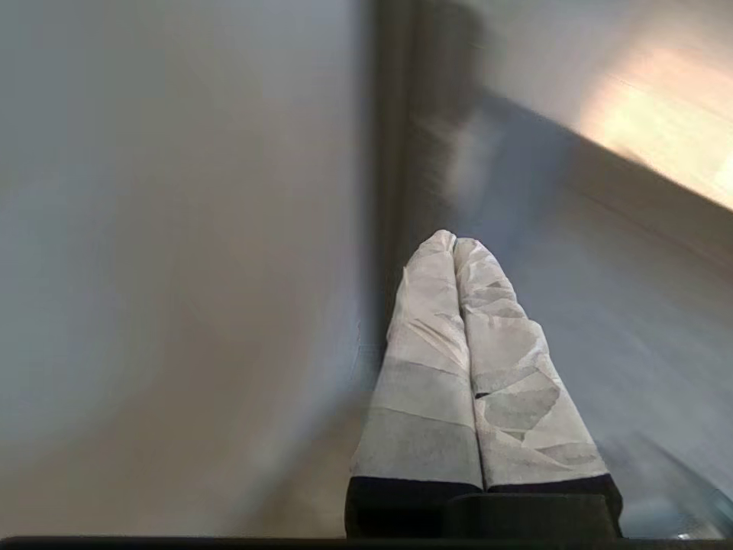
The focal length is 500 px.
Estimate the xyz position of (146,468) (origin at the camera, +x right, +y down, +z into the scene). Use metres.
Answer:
(-0.183, 0.161, 0.429)

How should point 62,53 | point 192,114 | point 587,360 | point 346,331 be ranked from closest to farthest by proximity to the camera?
point 62,53, point 192,114, point 346,331, point 587,360

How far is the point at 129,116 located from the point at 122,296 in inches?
4.27

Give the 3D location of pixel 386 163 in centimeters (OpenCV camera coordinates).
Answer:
(1.9, -11.0, 49.7)

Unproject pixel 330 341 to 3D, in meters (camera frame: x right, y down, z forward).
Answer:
(-0.047, 0.084, 0.648)

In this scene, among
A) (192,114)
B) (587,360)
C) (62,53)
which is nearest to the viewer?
(62,53)

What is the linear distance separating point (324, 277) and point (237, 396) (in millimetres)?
145

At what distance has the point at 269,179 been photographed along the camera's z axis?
36.1 cm

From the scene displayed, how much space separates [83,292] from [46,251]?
0.037m

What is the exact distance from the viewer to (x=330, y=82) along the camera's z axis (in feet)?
1.188

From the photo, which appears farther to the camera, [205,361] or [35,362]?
[205,361]

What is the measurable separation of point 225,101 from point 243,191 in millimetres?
70

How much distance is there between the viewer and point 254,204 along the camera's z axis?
363mm

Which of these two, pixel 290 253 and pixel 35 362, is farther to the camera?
pixel 290 253

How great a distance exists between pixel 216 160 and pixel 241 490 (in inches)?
20.15

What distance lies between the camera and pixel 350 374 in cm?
80.7

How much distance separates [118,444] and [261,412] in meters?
0.211

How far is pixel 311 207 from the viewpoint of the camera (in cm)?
43.4

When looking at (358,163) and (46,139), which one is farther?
(358,163)

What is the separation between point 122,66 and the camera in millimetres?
228

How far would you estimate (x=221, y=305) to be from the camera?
393 millimetres

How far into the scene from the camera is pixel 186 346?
0.384 metres

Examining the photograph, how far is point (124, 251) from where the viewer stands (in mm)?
285
